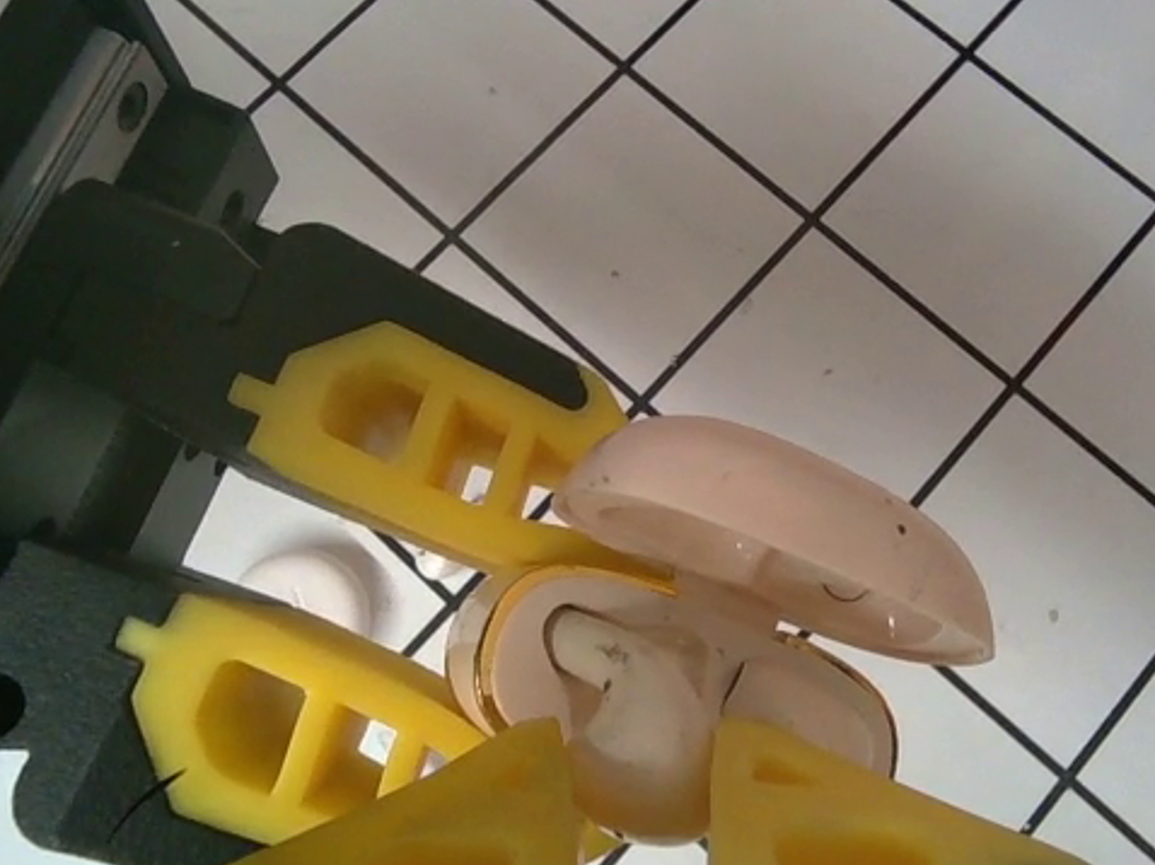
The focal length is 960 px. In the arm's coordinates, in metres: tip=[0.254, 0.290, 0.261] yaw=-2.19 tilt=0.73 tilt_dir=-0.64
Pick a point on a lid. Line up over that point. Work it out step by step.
Lid: at (718, 501)
Going straight down, the gripper lands at: (639, 780)
Error right in the picture ≈ 0.008 m
Error up in the picture ≈ 0.027 m
Picture right, in the arm's axes = (cos(yaw), sin(yaw)) = (cos(-2.19), sin(-2.19)) = (-0.580, -0.814)
Picture up, in the arm's axes = (-sin(yaw), cos(yaw)) = (0.814, -0.580)
Move = error right × picture right + error up × picture up = 0.008 × (-0.580, -0.814) + 0.027 × (0.814, -0.580) = (0.017, -0.022) m
Goal = tip + move = (0.254, 0.290) + (0.017, -0.022) = (0.271, 0.268) m
Distance to move = √(0.017² + (-0.022)²) = 0.028 m
Lined up before moving (within 0.02 m)? 0.028 ≥ 0.02, so no
